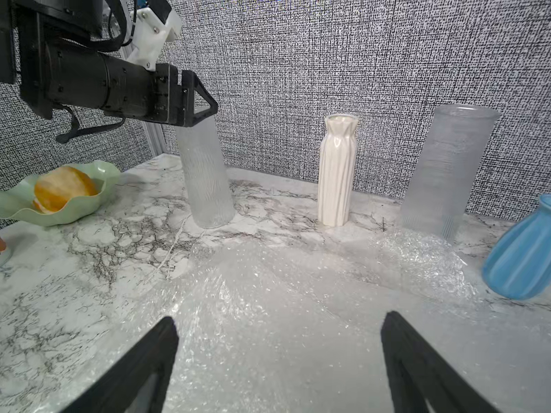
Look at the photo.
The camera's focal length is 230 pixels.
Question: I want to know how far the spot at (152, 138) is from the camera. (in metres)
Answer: 0.776 metres.

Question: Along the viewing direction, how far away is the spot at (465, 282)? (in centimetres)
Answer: 34.2 centimetres.

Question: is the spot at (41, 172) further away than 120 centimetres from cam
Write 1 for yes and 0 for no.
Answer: 0

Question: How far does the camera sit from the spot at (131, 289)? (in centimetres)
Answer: 36.4 centimetres.

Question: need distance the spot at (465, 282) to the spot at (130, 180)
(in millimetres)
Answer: 813 millimetres.

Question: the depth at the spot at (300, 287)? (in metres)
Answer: 0.350 metres.

